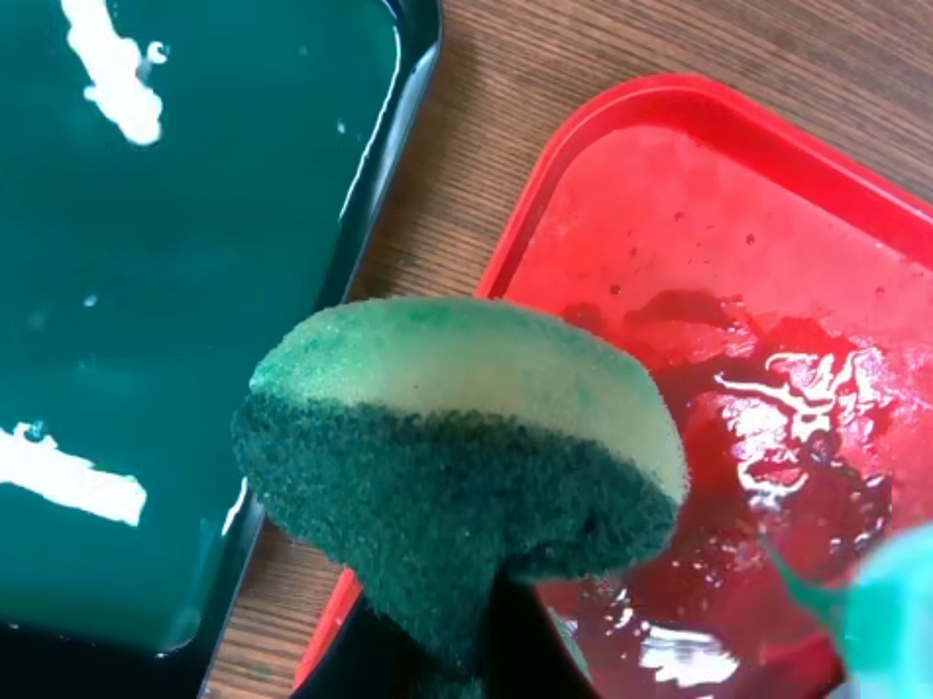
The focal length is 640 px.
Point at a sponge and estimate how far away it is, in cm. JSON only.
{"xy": [458, 450], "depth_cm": 7.6}
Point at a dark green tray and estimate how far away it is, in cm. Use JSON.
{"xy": [87, 246], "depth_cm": 20.6}
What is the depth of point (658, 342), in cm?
24.4
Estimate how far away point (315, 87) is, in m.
0.202
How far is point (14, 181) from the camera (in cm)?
19.8
